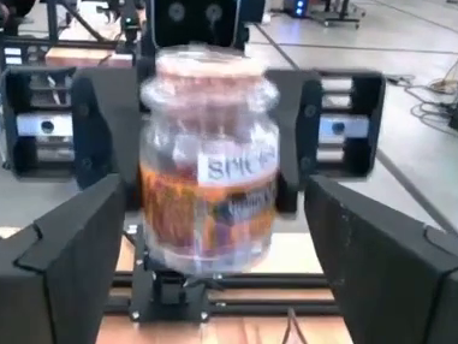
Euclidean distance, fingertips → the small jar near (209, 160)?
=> roughly 0.015 m
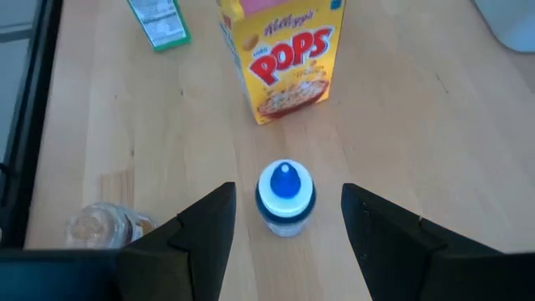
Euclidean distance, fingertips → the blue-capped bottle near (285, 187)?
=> roughly 0.021 m
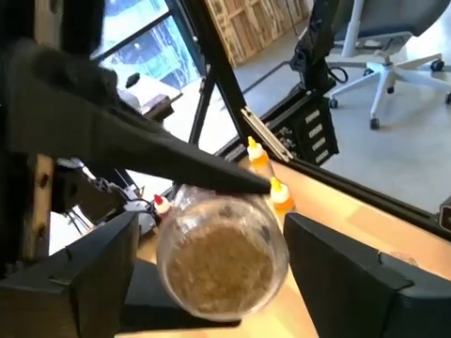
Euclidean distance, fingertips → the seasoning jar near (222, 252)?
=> roughly 0.024 m
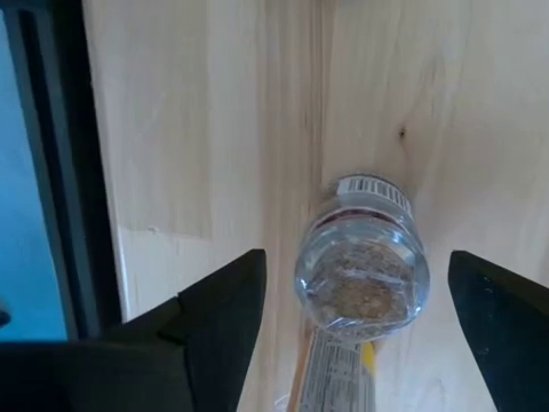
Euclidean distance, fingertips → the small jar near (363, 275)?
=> roughly 0.007 m
